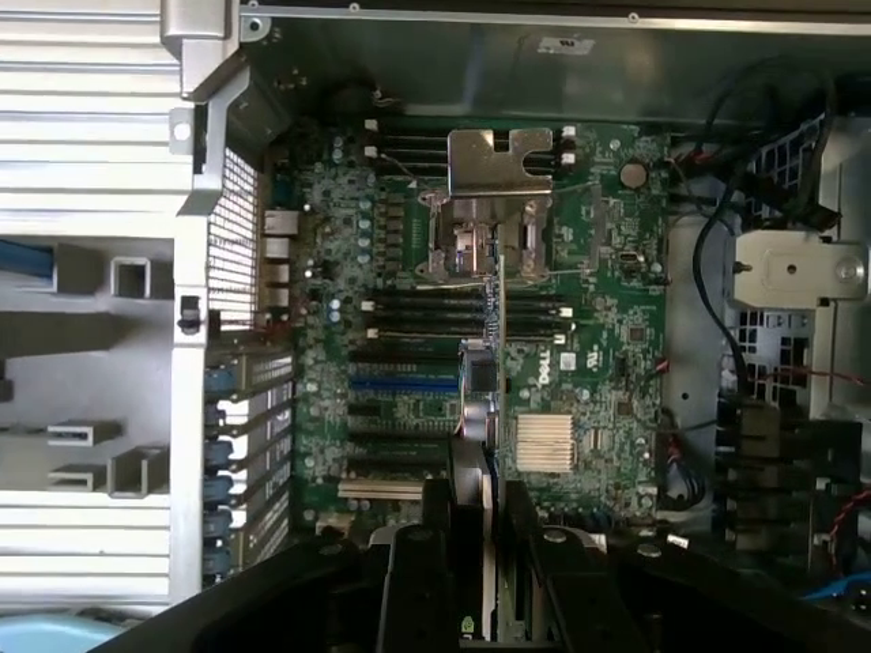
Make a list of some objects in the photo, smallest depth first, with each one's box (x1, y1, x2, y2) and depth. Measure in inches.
light blue plastic object: [204, 367, 237, 393]; 11.5 in
light blue plastic object: [203, 476, 233, 503]; 11.6 in
light blue plastic object: [204, 441, 233, 467]; 11.6 in
black cable: [691, 180, 750, 396]; 15.3 in
black cable: [683, 76, 802, 165]; 15.9 in
red cable: [667, 435, 682, 464]; 16.1 in
black cable: [668, 192, 746, 216]; 16.3 in

